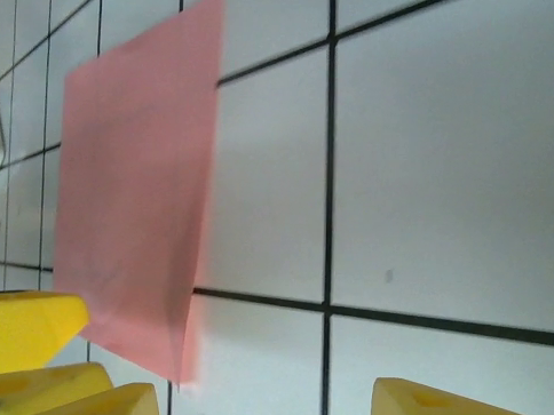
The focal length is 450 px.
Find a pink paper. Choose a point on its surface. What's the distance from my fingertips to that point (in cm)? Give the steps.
Where the fingertips would meet: at (262, 404), depth ≈ 9.3 cm
Pink paper: at (140, 112), depth ≈ 26.9 cm
Ahead = object depth − fingertip depth = 26.9 − 9.3 = 17.6 cm
Right of the fingertips ≈ -6.9 cm
Down from the fingertips ≈ -10.9 cm
Total distance = √(ahead² + right² + down²) = √(17.6² + (-6.9)² + (-10.9)²) = 21.8 cm
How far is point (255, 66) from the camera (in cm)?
19.7
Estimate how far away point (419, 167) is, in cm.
14.2
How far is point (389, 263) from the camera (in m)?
0.148
